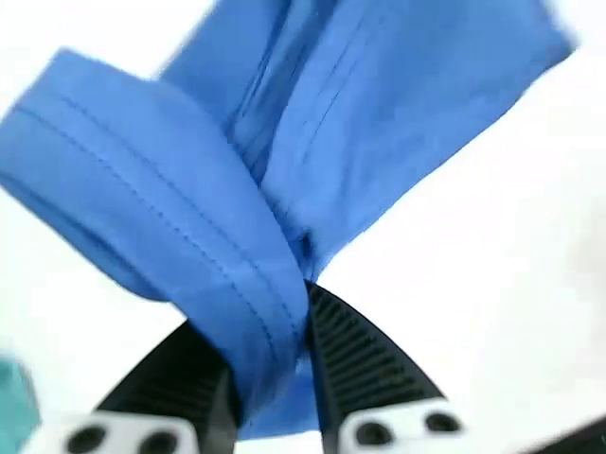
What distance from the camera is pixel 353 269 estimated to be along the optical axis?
225 millimetres

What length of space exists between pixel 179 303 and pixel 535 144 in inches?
6.92

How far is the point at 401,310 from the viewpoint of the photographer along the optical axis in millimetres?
234

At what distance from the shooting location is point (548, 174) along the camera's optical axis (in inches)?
7.93

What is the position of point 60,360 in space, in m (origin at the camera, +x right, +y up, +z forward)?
(-0.140, -0.083, 0.259)

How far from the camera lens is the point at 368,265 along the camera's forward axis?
0.735ft

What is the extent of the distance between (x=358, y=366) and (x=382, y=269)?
0.137 m

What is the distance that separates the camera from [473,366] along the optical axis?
248mm

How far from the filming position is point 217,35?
6.87 inches

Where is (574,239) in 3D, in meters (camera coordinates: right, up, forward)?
(0.140, -0.009, 0.215)

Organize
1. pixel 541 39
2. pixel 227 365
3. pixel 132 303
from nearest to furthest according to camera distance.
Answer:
pixel 227 365 → pixel 541 39 → pixel 132 303

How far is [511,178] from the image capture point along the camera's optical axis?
203mm

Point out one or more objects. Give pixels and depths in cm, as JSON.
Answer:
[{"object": "blue shirt", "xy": [312, 143], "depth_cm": 17.8}, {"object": "white table", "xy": [492, 283], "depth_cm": 22.6}, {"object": "teal scrap", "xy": [15, 408], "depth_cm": 24.6}]

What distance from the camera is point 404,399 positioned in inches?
3.22

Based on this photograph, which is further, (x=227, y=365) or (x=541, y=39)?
(x=541, y=39)

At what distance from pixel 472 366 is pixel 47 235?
244 millimetres

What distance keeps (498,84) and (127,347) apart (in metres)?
0.235

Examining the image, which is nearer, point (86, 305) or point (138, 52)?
point (138, 52)
